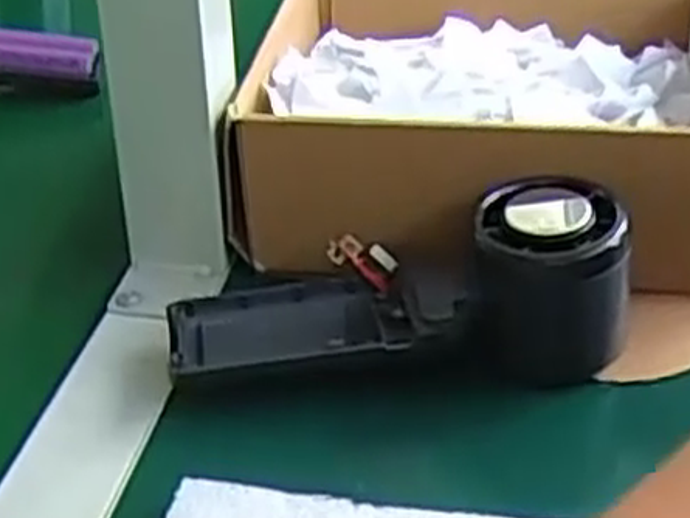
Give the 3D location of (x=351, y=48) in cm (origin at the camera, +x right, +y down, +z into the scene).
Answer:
(0.3, -10.4, 56.8)

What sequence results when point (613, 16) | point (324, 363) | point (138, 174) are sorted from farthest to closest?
point (613, 16) > point (138, 174) > point (324, 363)

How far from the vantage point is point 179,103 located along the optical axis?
0.44m

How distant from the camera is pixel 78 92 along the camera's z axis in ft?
2.03

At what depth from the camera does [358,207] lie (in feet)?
1.45

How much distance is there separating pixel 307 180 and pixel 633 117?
5.99 inches

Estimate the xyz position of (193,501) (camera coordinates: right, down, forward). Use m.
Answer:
(-0.046, 0.073, 0.354)

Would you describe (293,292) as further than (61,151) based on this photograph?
No

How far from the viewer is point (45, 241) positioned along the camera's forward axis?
68.9 cm

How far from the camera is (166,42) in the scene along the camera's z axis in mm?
425

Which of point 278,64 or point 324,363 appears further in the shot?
point 278,64

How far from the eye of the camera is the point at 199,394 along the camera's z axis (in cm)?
39.8

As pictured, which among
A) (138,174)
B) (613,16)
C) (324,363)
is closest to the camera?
(324,363)

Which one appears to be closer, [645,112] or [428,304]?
[428,304]

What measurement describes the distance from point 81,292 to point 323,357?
35.5 cm

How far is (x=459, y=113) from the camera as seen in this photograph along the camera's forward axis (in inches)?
18.75

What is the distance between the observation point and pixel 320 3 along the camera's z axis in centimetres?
61.5

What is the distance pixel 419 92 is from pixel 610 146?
0.09m

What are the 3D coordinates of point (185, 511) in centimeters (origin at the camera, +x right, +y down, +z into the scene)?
(-4.8, 7.6, 35.1)

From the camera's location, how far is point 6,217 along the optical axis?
0.67 m

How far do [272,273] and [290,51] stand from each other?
10.4cm

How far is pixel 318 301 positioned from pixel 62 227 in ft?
1.00

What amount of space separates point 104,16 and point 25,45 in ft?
0.73
